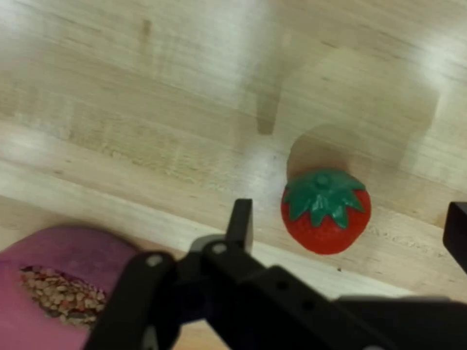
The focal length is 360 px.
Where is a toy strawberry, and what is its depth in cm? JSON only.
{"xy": [326, 200], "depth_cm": 16.2}
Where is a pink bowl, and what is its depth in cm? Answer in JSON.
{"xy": [86, 253], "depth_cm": 19.9}
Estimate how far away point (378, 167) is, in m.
0.20
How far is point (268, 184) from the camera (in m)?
0.20
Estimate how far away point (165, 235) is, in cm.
22.7
